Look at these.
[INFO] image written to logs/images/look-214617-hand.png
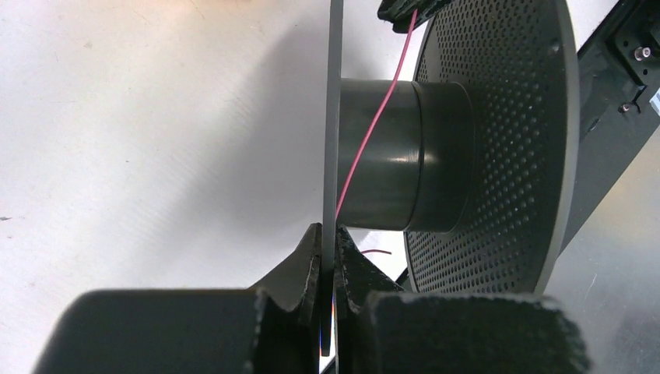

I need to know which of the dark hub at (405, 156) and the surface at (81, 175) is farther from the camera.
the surface at (81, 175)
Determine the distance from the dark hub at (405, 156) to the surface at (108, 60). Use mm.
roughly 224 mm
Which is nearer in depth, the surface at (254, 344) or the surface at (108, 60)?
the surface at (254, 344)
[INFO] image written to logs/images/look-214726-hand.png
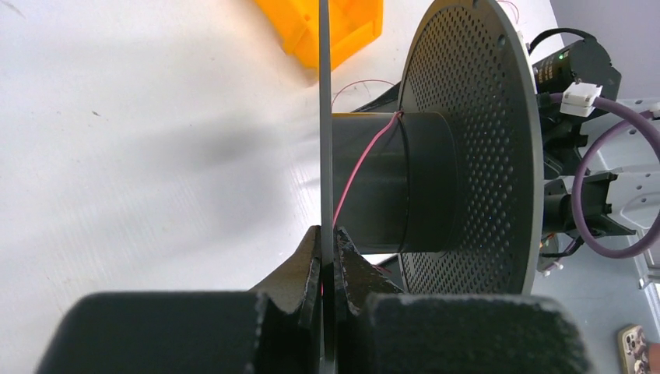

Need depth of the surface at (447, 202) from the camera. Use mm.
roughly 162 mm
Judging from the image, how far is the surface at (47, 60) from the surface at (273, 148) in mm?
roughly 236 mm
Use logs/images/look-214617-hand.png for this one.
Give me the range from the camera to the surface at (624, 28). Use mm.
roughly 339 mm
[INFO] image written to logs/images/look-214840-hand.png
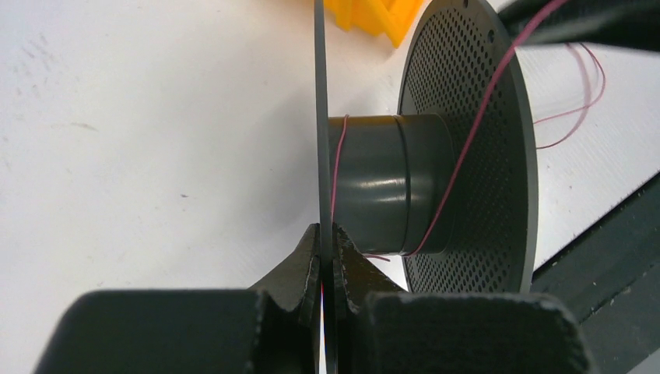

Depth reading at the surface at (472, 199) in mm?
roughly 136 mm
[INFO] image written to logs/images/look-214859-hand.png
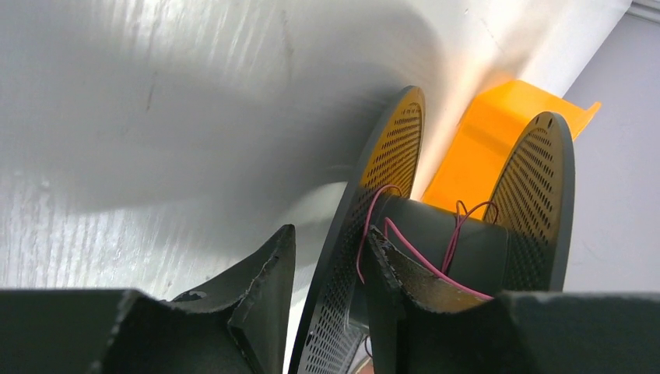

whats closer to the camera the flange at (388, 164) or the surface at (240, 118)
the surface at (240, 118)
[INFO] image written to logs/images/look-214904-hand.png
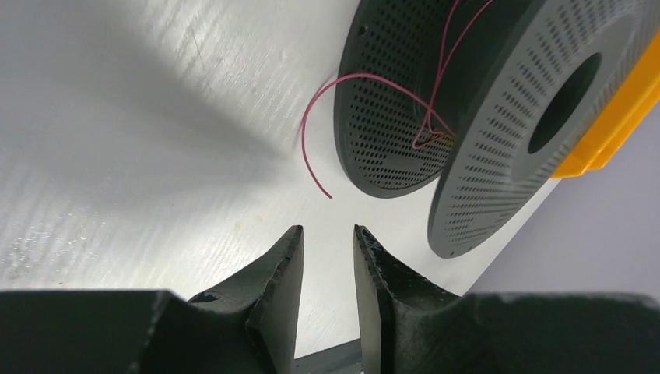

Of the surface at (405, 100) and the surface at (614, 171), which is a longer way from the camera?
the surface at (614, 171)
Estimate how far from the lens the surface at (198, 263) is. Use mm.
roughly 161 mm
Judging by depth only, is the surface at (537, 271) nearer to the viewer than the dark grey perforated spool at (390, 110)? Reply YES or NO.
NO
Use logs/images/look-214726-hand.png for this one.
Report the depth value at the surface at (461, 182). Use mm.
roughly 156 mm
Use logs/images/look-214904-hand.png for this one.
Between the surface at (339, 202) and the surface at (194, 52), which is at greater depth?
the surface at (339, 202)
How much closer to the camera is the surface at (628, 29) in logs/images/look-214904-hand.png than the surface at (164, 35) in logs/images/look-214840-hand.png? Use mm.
170 mm
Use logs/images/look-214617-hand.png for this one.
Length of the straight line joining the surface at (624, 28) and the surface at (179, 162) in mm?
roughly 445 mm
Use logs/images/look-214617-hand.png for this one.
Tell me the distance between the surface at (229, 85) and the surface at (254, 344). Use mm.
roughly 259 mm
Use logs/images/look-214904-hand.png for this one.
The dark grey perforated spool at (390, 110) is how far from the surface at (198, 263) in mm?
roughly 126 mm
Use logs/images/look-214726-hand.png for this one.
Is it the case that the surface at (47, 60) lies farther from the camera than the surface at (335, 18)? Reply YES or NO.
NO
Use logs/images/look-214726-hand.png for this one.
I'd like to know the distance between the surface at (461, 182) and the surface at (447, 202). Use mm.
roughly 12 mm
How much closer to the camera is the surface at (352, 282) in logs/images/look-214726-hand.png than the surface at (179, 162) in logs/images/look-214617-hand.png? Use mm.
175 mm
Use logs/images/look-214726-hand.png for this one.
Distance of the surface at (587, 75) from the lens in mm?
roughly 287 mm
